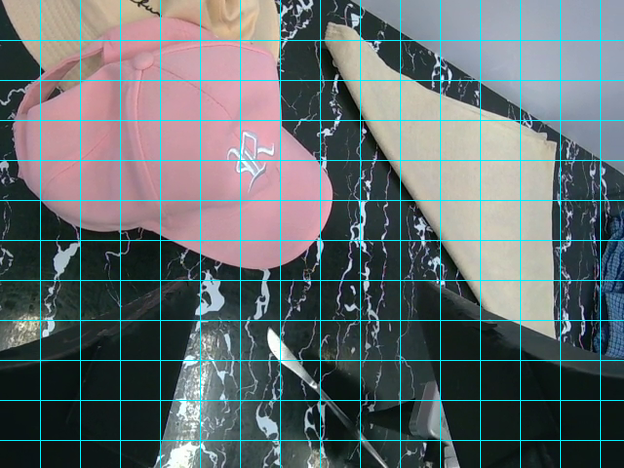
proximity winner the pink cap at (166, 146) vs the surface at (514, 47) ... the pink cap at (166, 146)
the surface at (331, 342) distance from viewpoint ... 0.420m
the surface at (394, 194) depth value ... 0.493m
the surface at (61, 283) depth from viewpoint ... 0.306m
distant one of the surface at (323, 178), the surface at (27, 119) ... the surface at (323, 178)
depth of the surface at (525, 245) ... 0.609m
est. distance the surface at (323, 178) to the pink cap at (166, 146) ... 0.177m
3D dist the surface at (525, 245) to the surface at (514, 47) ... 0.299m
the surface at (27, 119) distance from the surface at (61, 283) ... 0.127m
